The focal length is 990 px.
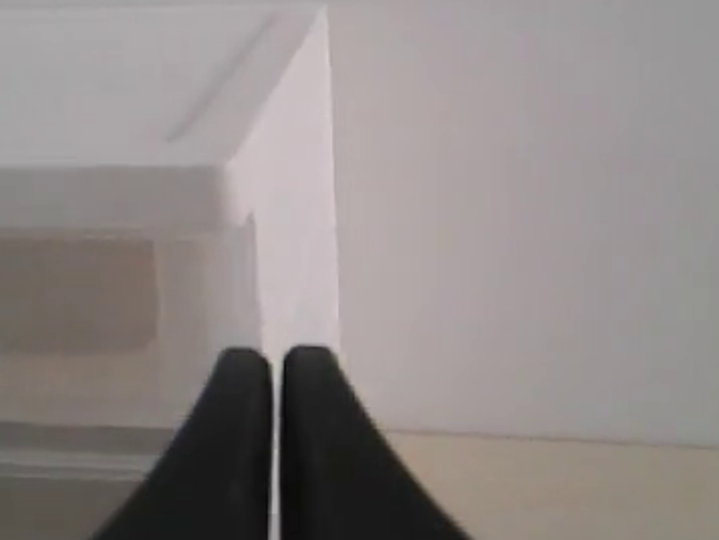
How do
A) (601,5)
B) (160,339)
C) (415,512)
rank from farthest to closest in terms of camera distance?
(601,5)
(160,339)
(415,512)

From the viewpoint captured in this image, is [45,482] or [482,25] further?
[482,25]

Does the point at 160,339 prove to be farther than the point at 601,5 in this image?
No

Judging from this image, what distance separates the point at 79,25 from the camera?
17.53 inches

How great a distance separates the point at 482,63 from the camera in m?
0.479

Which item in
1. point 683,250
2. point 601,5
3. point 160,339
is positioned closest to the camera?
point 160,339

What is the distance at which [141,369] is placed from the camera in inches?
11.58

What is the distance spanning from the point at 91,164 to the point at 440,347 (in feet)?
1.062

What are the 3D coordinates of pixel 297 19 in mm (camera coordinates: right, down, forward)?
(-28, -112, 435)

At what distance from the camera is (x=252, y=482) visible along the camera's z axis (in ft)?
0.290

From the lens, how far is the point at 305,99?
38.5cm

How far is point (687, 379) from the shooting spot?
54.6 cm

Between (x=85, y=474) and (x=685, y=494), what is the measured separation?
1.078ft

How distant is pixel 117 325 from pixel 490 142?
0.261 m

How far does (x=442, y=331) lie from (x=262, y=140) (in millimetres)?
278

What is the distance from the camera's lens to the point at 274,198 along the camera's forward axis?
0.308 metres

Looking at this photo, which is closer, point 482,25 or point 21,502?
point 21,502

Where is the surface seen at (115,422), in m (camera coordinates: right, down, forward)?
(-0.073, 0.046, 0.303)

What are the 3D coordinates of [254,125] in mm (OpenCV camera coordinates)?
(-30, -41, 283)

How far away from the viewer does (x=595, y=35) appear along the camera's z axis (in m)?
0.468

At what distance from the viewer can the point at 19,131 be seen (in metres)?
0.288

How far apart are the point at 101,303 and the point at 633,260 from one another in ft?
1.036

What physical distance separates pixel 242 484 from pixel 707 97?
1.437 feet
